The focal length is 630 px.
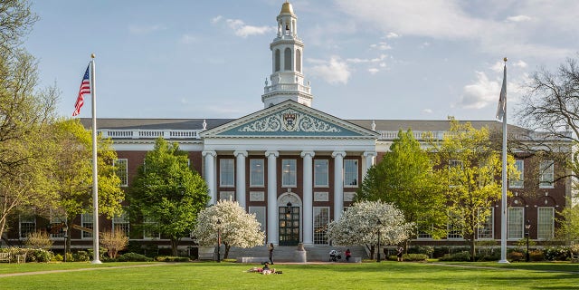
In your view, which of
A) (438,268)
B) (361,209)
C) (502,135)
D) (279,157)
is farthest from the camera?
(279,157)

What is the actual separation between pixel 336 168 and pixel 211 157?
1096cm

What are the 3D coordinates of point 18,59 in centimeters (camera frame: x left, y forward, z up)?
(1305, 3050, 412)

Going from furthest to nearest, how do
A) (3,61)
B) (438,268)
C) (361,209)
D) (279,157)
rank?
1. (279,157)
2. (361,209)
3. (438,268)
4. (3,61)

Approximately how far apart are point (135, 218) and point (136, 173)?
19.1ft

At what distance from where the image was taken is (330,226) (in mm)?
50594

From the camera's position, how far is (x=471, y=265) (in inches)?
1474

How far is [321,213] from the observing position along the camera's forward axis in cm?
5728

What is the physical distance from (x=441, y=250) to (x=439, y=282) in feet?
99.1

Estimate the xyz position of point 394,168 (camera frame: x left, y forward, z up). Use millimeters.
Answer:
(-8244, 49531, -1805)

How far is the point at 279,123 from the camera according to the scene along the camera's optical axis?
55.2 m

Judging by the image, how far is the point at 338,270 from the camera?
3219 cm

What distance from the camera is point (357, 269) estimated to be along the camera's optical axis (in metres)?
32.6

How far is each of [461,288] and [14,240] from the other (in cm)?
4433

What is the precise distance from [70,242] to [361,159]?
25919 millimetres

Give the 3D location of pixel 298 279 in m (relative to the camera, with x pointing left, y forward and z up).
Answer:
(-0.39, 25.84, -5.48)

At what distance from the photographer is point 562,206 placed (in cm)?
5741

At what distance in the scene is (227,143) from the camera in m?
55.1

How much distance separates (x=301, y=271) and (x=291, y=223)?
2621 centimetres

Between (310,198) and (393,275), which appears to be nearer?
(393,275)

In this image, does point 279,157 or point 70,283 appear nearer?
point 70,283

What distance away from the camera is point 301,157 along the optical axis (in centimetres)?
5628

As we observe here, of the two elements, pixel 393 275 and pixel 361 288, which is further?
pixel 393 275
